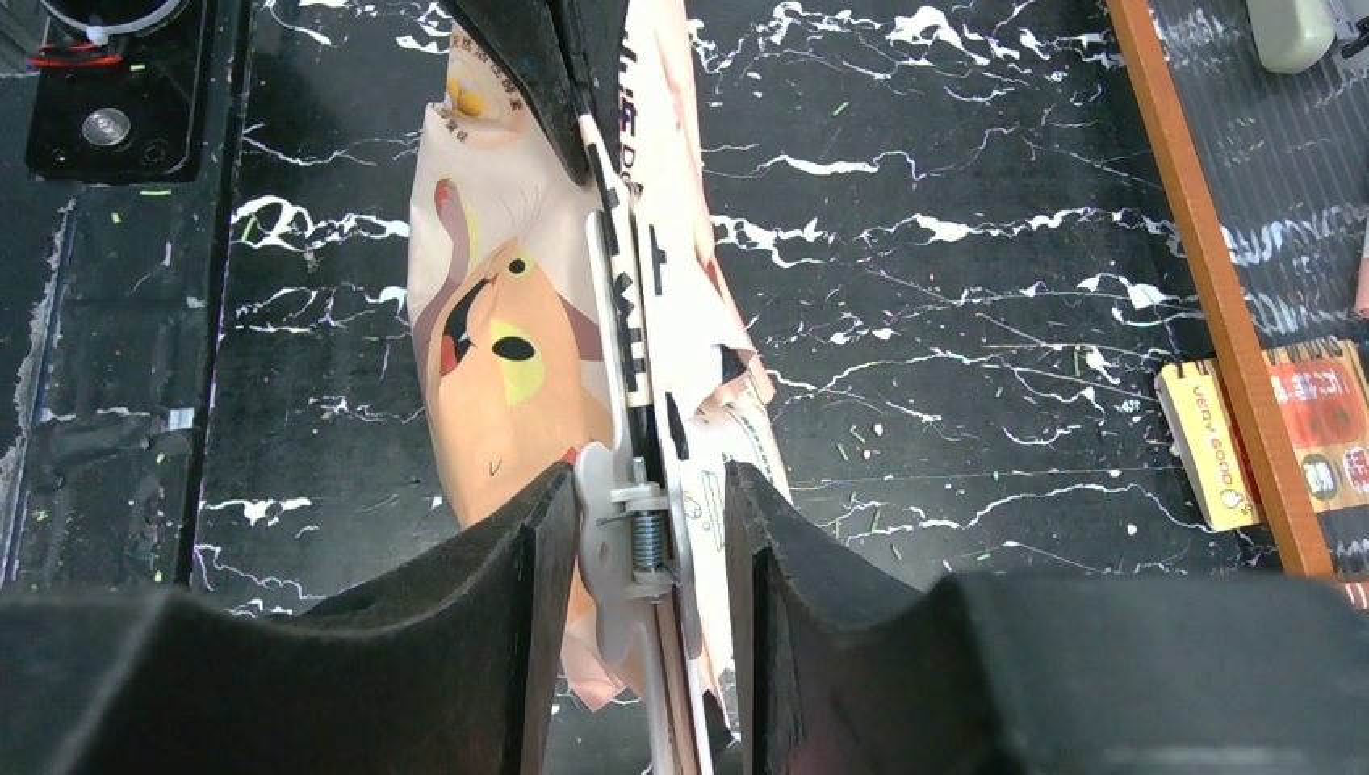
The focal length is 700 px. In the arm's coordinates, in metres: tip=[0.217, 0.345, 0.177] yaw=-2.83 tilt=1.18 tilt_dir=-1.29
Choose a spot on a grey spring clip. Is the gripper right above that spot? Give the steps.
Grey spring clip: pixel (622, 517)
Going straight down, the gripper lands at: (648, 480)
Offset right in the image ≈ -0.006 m
Offset up in the image ≈ -0.008 m
Image right, in the arm's axes = (cos(yaw), sin(yaw)) = (cos(-2.83), sin(-2.83)) = (-0.952, -0.307)
Image up, in the arm's axes = (-sin(yaw), cos(yaw)) = (0.307, -0.952)
Move = offset right · image right + offset up · image up = -0.006 · (-0.952, -0.307) + (-0.008) · (0.307, -0.952) = (0.003, 0.009) m
Target = tip + move = (0.217, 0.345) + (0.003, 0.009) = (0.220, 0.354) m
Length of the move = √(0.003² + 0.009²) = 0.009 m
Lined up (within 0.02 m)? 0.009 < 0.02, so yes
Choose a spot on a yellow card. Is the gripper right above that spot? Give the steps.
Yellow card: pixel (1216, 444)
Going straight down, the gripper lands at: (648, 480)
Offset right in the image ≈ 0.273 m
Offset up in the image ≈ 0.046 m
Image right, in the arm's axes = (cos(yaw), sin(yaw)) = (cos(-2.83), sin(-2.83)) = (-0.952, -0.307)
Image up, in the arm's axes = (-sin(yaw), cos(yaw)) = (0.307, -0.952)
Move = offset right · image right + offset up · image up = 0.273 · (-0.952, -0.307) + 0.046 · (0.307, -0.952) = (-0.246, -0.128) m
Target = tip + move = (0.217, 0.345) + (-0.246, -0.128) = (-0.029, 0.217) m
Length of the move = √((-0.246)² + (-0.128)²) = 0.277 m
Lined up (within 0.02 m)? 0.277 ≥ 0.02, so no
